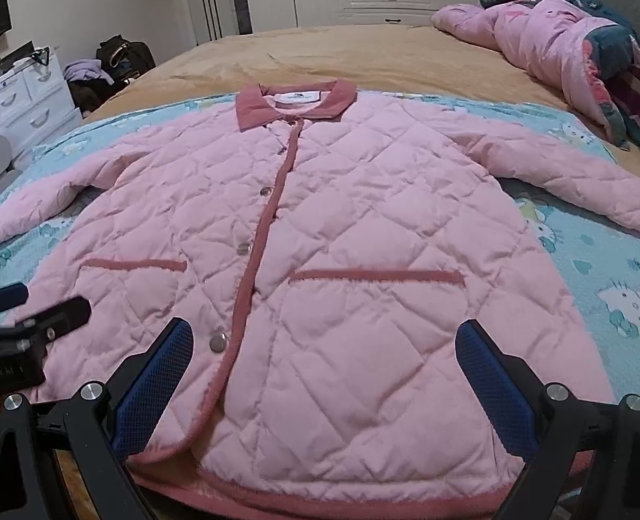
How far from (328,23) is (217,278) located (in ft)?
8.861

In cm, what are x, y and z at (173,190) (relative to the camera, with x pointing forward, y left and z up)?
(39.5, 19.6, 8.9)

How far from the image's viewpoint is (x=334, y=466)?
0.539ft

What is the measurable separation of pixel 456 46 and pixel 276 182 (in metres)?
1.171

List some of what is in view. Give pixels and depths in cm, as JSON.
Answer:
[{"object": "pink quilted jacket", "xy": [338, 255], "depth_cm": 27.7}]

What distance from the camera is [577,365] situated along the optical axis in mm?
163

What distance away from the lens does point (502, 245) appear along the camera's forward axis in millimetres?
258

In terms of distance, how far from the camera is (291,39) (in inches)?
48.46

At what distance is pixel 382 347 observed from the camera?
209mm

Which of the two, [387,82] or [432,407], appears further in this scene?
[387,82]

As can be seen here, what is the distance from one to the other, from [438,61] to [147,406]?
1080 millimetres

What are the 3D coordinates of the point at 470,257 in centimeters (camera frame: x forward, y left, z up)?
(25.5, -12.8, 0.0)

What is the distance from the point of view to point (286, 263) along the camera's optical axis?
0.280m

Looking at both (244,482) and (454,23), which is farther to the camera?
(454,23)

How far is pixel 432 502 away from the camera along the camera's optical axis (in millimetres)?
143

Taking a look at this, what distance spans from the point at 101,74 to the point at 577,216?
225.7cm

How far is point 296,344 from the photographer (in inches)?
8.70

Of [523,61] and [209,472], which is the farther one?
[523,61]
